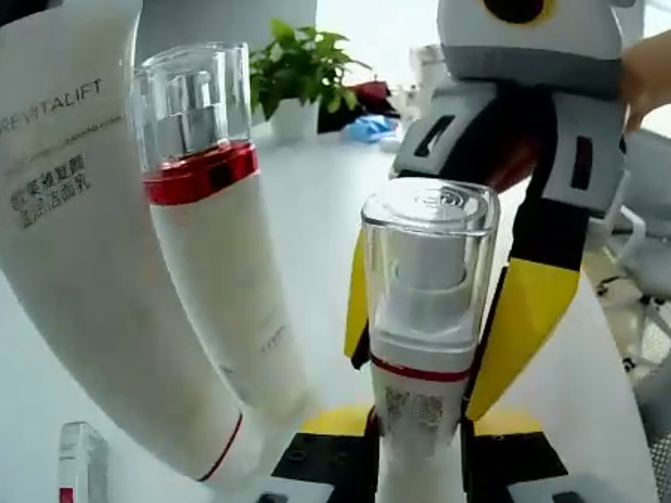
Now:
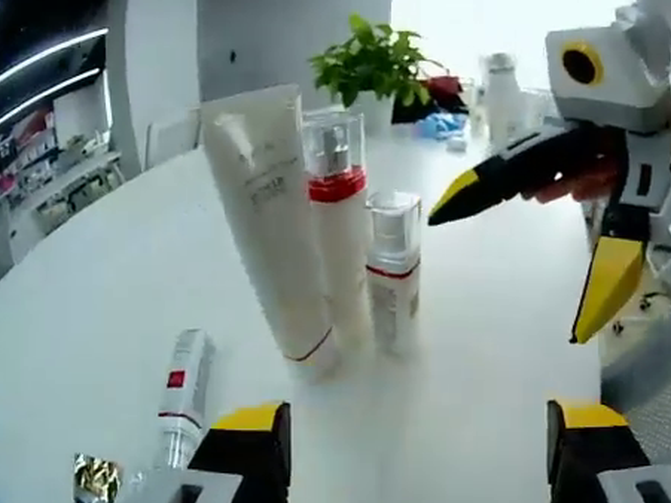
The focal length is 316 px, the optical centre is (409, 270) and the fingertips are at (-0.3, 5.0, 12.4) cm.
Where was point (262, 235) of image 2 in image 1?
[45, 277]
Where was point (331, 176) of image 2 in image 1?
[190, 155]
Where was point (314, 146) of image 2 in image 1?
[161, 103]
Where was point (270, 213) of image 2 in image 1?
[59, 231]
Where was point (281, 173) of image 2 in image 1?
[82, 148]
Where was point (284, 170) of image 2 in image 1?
[89, 141]
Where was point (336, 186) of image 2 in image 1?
[197, 172]
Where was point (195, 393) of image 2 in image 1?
out of view
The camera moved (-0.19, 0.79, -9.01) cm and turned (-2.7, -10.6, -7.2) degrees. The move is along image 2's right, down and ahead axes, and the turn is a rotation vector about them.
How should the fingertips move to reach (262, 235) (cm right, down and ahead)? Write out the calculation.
Match in image 1: (45, 277)
Lens distortion: too large to triangulate
Estimated depth ≈ 13.5 cm
Right of the camera ≈ -6.8 cm
Down from the camera ≈ -1.6 cm
From the fingertips = (right, down, depth) - fingertips = (-6.8, -1.6, 13.5) - (-0.3, 5.0, 12.4) = (-6.5, -6.6, 1.1) cm
Between the fingers? no
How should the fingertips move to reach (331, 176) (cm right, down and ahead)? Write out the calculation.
Match in image 1: (190, 155)
Lens distortion: too large to triangulate
Estimated depth ≈ 17.5 cm
Right of the camera ≈ -4.6 cm
Down from the camera ≈ -5.5 cm
From the fingertips = (right, down, depth) - fingertips = (-4.6, -5.5, 17.5) - (-0.3, 5.0, 12.4) = (-4.3, -10.5, 5.1) cm
Between the fingers? no
